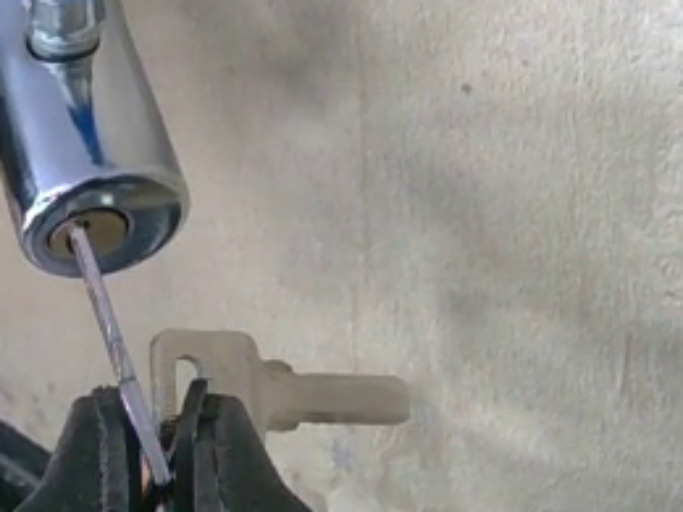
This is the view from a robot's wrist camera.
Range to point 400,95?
168 mm

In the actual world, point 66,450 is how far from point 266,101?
97 mm

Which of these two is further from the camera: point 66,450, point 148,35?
Point 148,35

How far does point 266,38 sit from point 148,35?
44 mm

